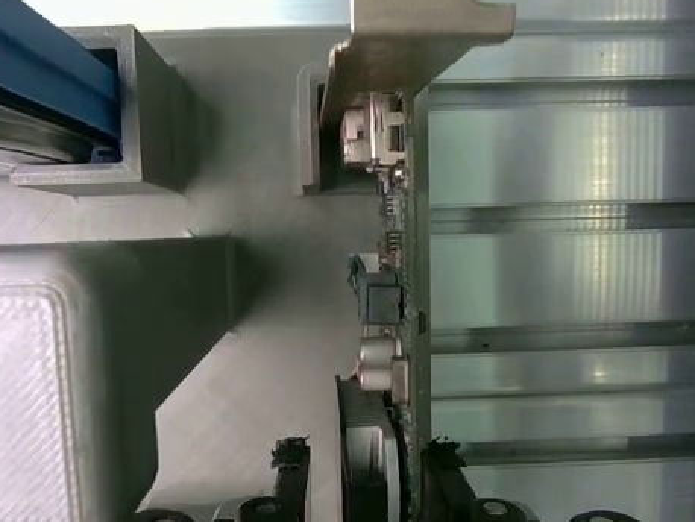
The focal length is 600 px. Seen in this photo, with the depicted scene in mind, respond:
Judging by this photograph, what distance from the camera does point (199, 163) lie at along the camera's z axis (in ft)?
0.616

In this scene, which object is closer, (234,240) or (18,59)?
(18,59)

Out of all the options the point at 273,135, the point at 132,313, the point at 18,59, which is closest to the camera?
the point at 132,313

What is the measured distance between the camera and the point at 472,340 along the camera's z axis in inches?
7.87

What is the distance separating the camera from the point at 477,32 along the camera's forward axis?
0.069m

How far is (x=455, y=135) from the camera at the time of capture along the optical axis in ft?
0.641

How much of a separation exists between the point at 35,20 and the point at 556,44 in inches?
5.98

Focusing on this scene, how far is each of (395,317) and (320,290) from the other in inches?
2.93

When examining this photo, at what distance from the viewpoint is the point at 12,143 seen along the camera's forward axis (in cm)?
12.0

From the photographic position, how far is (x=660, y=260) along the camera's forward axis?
0.653 feet

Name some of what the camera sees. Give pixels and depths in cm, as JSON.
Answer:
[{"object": "silver bracket", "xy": [402, 9], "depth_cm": 6.9}, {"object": "gpu", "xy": [383, 328], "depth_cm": 12.5}]

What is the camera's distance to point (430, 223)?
196 mm

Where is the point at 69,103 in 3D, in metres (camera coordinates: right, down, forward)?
(-0.058, -0.033, 0.124)

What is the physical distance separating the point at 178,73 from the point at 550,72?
4.60 inches

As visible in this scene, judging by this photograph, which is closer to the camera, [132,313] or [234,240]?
[132,313]

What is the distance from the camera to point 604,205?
19.8 centimetres

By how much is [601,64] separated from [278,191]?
11.1cm

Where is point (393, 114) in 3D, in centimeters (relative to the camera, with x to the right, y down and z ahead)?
(0.8, -2.7, 11.1)
